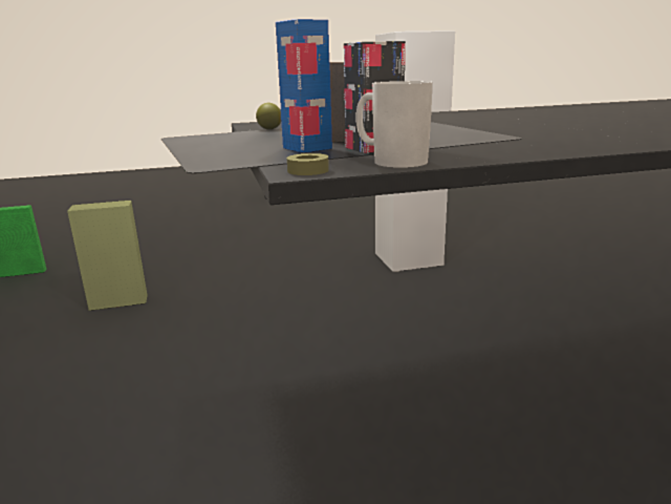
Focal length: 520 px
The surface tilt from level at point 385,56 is 90 deg.
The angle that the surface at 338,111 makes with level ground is 90 deg.
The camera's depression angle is 20 deg.
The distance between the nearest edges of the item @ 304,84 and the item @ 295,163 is 10.9cm.
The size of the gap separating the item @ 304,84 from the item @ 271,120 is 22.0cm.
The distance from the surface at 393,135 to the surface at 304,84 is 19.4cm.
